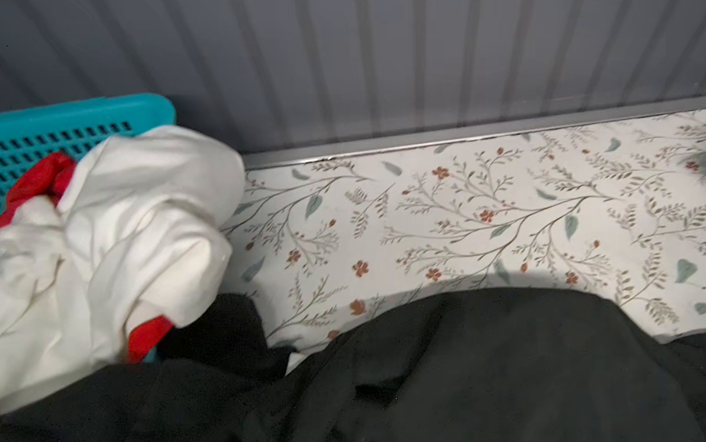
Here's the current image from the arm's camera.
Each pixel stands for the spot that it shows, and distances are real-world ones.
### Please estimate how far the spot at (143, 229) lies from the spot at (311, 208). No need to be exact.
0.20 meters

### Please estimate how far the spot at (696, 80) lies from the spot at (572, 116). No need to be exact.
0.18 meters

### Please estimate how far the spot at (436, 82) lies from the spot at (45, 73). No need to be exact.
0.39 meters

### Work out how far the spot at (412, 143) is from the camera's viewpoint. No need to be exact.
0.49 meters

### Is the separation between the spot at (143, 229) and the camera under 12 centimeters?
no

